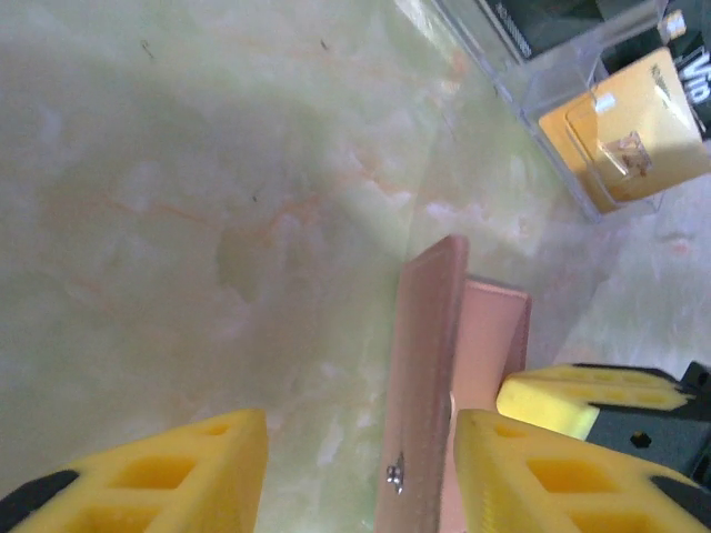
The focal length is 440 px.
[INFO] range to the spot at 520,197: 8 in.
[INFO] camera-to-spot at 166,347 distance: 4 in.
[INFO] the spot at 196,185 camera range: 4 in.
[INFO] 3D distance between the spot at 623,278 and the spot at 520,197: 5 in.
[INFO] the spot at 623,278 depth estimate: 11 in.
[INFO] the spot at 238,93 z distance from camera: 5 in.
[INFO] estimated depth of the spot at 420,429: 5 in.
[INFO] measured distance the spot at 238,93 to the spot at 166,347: 3 in.
